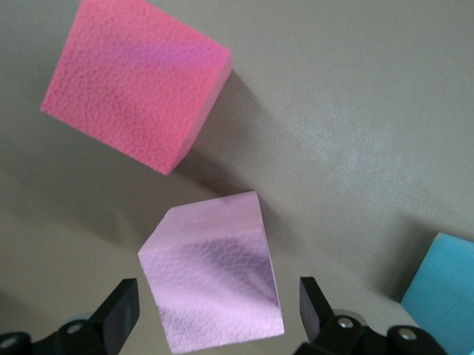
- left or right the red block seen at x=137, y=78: left
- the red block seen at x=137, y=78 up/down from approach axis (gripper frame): up by 0.105 metres
